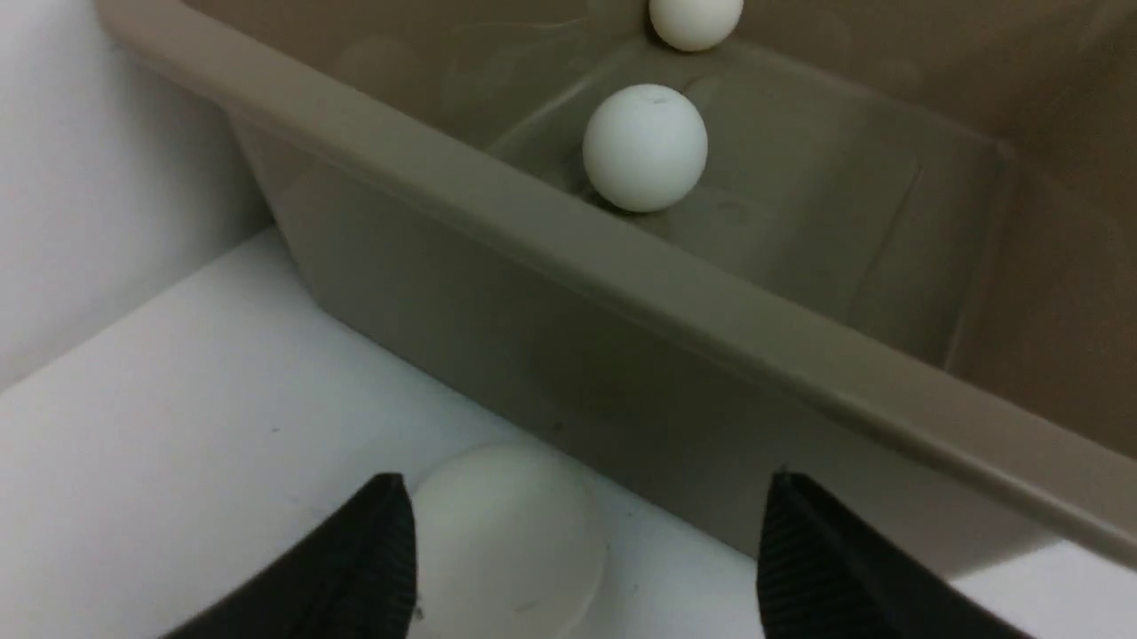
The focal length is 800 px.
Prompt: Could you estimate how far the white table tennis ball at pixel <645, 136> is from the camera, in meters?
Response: 0.26 m

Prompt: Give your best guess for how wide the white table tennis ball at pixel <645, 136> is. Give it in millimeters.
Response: 41 mm

